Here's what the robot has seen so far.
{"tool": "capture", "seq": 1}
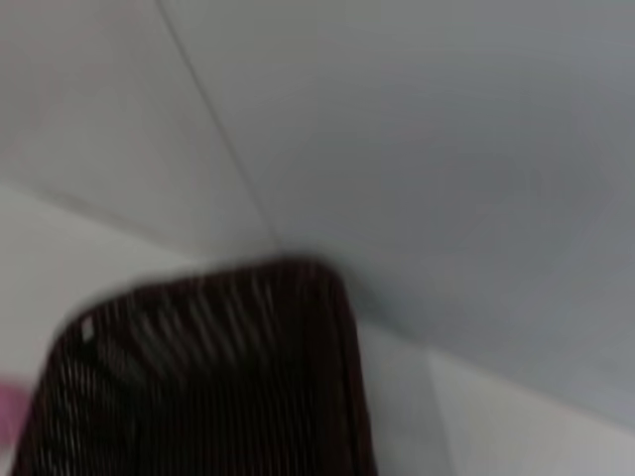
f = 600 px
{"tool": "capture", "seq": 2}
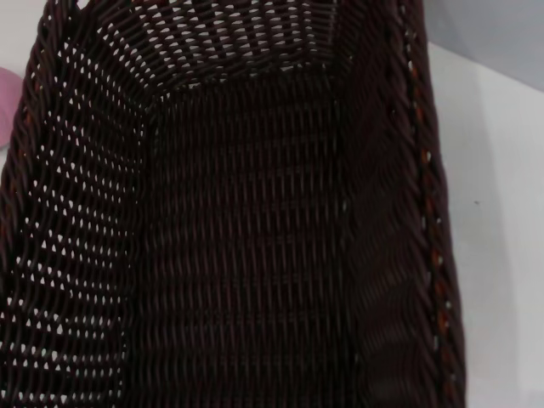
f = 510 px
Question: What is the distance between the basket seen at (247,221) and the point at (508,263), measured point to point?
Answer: 6 inches

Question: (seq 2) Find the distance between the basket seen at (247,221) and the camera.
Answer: 12 inches

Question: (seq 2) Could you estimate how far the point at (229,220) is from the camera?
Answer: 12 inches

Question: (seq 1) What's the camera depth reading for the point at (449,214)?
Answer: 12 inches

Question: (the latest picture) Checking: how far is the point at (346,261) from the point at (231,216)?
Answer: 3 inches

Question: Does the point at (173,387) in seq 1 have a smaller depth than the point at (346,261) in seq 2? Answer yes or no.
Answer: no

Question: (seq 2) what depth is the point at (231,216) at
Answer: 12 inches

